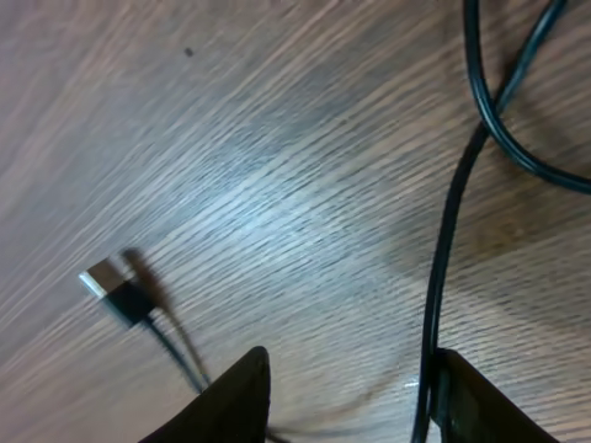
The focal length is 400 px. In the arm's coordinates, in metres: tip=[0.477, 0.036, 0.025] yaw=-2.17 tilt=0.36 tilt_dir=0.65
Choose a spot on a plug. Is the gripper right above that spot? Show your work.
Plug: pixel (113, 293)
Where the gripper would land: (393, 297)
Offset right in the picture ≈ -0.117 m
Offset up in the picture ≈ -0.018 m
Picture right, in the arm's axes = (cos(yaw), sin(yaw)) = (cos(-2.17), sin(-2.17)) = (-0.564, -0.826)
Picture up, in the arm's axes = (-sin(yaw), cos(yaw)) = (0.826, -0.564)
Move = offset right * picture right + offset up * picture up = -0.117 * (-0.564, -0.826) + (-0.018) * (0.826, -0.564) = (0.051, 0.107) m
New position = tip + move = (0.477, 0.036) + (0.051, 0.107) = (0.528, 0.143) m
Length of the move = sqrt(0.051^2 + 0.107^2) = 0.119 m
Lined up (within 0.02 m)? 0.119 >= 0.02, so no
